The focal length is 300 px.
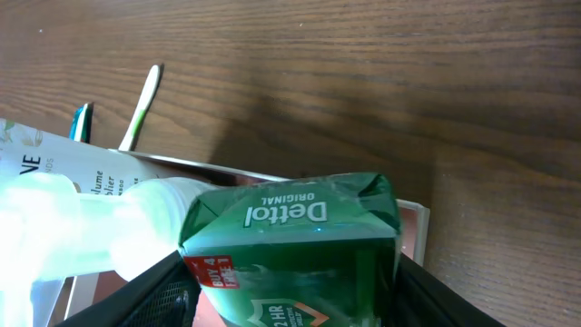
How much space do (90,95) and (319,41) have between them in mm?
318

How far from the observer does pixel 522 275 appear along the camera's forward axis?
0.513 ft

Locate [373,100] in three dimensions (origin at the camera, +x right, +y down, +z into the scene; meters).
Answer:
(0.061, -0.044, 0.209)

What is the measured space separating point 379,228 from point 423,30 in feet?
0.61

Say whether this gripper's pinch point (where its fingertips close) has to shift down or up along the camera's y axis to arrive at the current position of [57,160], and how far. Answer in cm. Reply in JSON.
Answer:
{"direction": "up", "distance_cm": 3.6}

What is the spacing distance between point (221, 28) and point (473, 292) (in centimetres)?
29.4

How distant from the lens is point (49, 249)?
3.44 inches

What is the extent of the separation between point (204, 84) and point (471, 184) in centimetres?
23.9

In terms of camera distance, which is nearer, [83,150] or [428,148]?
[83,150]

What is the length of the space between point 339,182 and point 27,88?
596 mm

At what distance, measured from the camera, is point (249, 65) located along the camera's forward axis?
26.6 cm

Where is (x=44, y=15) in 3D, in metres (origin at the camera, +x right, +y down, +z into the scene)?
(-0.405, -0.243, 0.485)

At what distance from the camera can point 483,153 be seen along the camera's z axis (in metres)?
0.17

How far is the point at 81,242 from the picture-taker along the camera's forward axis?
0.305ft

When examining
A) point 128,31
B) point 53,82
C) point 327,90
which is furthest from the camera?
point 53,82

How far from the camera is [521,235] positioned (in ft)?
0.52

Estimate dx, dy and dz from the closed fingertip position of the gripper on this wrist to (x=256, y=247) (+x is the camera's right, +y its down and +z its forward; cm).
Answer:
(-0.7, -1.4, -2.3)

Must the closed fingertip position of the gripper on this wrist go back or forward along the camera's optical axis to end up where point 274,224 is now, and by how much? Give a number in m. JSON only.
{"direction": "back", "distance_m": 0.023}

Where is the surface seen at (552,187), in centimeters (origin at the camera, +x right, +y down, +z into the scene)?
(14.2, 1.4, 15.7)

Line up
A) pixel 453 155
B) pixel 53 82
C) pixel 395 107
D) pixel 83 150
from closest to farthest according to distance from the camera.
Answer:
1. pixel 83 150
2. pixel 453 155
3. pixel 395 107
4. pixel 53 82

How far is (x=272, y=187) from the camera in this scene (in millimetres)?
83

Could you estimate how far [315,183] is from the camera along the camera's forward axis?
8.1cm

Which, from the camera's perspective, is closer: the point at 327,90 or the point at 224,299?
the point at 224,299

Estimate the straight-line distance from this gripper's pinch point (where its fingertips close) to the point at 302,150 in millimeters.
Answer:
140

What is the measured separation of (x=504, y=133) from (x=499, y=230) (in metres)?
0.06

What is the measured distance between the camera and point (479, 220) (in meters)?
0.17

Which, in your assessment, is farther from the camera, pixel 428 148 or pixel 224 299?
pixel 428 148
